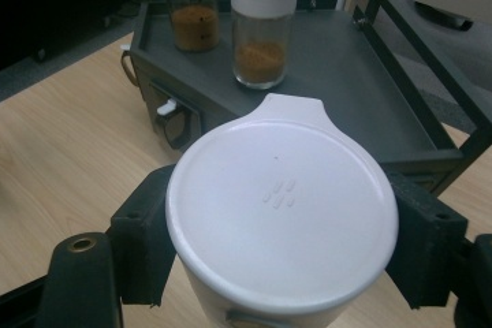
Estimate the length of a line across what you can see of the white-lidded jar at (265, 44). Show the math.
True size ≈ 5.6 cm
Opposite edges: (233, 44), (287, 44)
Size in pixels = 287 - 233 = 54 px
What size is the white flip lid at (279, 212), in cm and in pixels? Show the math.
True size ≈ 6.0 cm
Opposite edges: (207, 133), (355, 295)
Size in pixels = sqrt((355 - 207)^2 + (295 - 133)^2) = 219 px
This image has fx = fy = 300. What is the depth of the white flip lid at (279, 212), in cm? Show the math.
Depth = focal length * true size / size in pixels = 300 * 6.0 / 219 = 8.2 cm
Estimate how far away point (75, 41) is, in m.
1.70
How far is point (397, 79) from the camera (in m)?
0.37
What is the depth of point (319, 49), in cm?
40.9
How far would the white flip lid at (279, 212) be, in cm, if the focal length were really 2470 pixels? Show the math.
Depth = focal length * true size / size in pixels = 2470 * 6.0 / 219 = 67.7 cm
